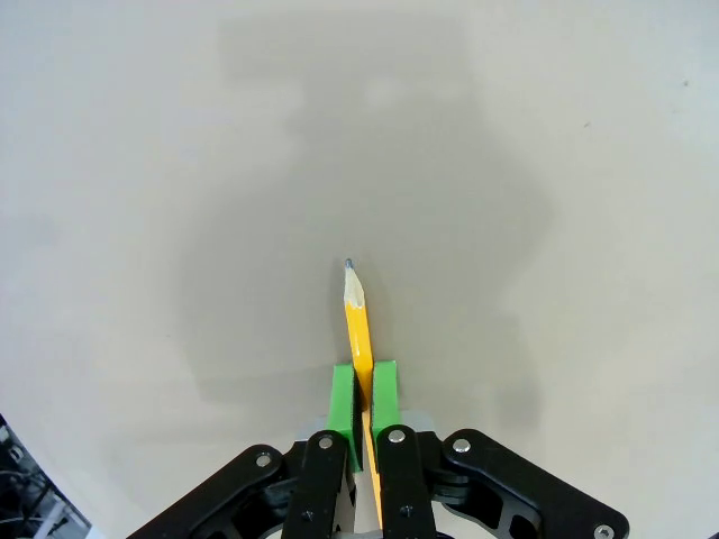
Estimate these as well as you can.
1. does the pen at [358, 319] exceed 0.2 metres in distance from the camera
nope
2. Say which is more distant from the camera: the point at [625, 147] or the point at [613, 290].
the point at [613, 290]
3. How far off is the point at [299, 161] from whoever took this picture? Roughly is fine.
0.13 metres
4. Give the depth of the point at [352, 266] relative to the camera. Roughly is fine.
0.14 metres
